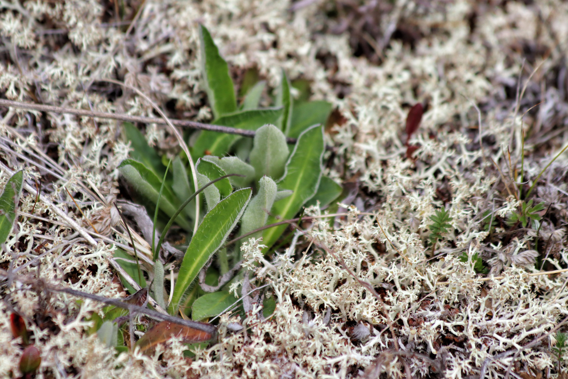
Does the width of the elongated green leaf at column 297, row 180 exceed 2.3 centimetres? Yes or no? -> no
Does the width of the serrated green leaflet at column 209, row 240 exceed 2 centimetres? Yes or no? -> no
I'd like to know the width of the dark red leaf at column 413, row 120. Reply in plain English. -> Roughly 0.6 centimetres.
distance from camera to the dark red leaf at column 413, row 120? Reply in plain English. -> Roughly 17.9 centimetres from the viewpoint.
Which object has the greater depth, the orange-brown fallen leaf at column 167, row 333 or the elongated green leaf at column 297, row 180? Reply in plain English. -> That's the elongated green leaf.
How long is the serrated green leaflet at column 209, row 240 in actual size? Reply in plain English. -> It's 4.4 centimetres long.
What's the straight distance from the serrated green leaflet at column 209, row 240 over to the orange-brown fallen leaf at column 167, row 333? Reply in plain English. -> approx 2.9 centimetres
